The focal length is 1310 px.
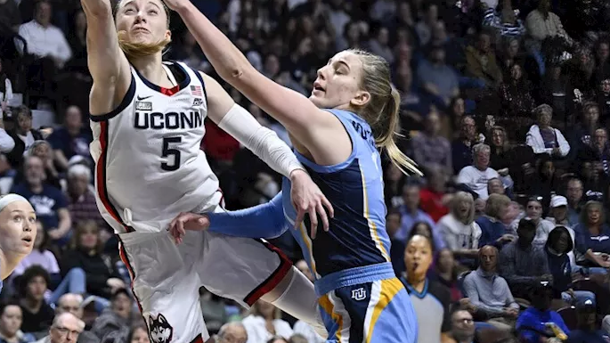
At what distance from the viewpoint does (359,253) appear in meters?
4.18

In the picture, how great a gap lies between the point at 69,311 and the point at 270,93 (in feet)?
16.3

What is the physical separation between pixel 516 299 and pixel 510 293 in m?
0.08

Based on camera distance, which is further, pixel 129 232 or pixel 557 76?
pixel 557 76

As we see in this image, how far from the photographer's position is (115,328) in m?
8.61

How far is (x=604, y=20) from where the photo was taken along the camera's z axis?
1611 cm

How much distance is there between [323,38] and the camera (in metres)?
13.8

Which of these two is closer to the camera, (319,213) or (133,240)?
(319,213)

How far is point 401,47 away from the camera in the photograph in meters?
13.9

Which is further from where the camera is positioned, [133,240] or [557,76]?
[557,76]

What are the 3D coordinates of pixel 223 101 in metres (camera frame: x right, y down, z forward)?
(-0.31, -0.26, 4.87)

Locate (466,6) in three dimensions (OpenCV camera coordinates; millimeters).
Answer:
(1878, -1923, 15333)

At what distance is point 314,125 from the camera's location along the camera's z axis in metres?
4.09

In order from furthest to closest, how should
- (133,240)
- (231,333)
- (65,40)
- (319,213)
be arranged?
1. (65,40)
2. (231,333)
3. (133,240)
4. (319,213)

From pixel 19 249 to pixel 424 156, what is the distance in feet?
26.9

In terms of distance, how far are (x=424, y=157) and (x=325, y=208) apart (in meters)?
8.58

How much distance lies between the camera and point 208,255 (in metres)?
4.85

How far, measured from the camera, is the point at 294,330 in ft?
31.6

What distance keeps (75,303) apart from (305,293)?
410cm

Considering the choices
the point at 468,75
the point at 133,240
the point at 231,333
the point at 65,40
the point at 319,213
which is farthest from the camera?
the point at 468,75

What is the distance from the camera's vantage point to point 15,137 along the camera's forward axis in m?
10.8

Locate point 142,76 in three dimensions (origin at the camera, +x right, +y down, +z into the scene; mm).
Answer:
(-598, -350, 4774)

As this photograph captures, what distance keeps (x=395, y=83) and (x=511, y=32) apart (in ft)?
7.59
